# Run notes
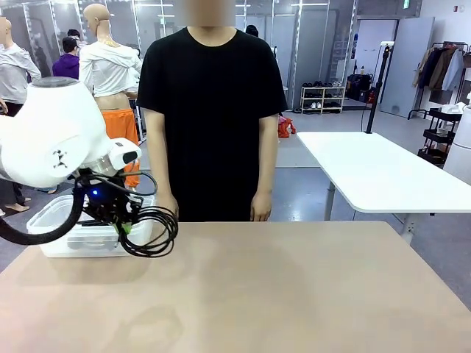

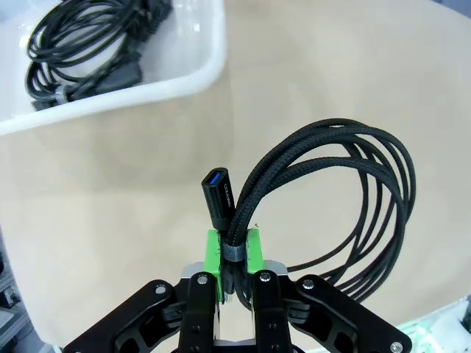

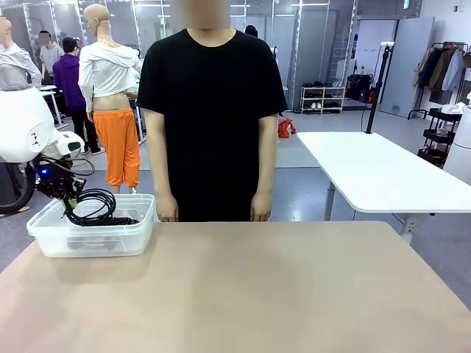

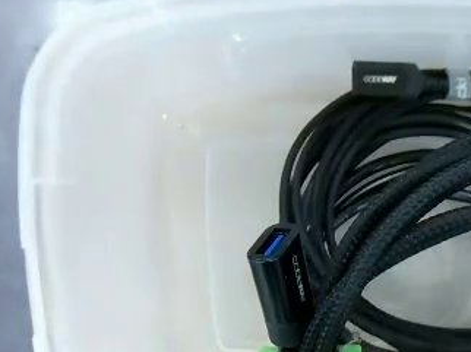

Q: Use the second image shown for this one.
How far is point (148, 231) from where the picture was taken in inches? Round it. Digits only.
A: 13
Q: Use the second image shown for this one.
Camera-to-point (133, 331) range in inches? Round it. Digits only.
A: 3
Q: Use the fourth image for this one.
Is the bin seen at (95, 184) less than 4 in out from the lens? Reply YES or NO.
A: NO
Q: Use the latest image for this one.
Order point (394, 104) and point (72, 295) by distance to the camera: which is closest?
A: point (72, 295)
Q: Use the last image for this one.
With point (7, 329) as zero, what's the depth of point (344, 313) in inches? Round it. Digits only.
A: -45
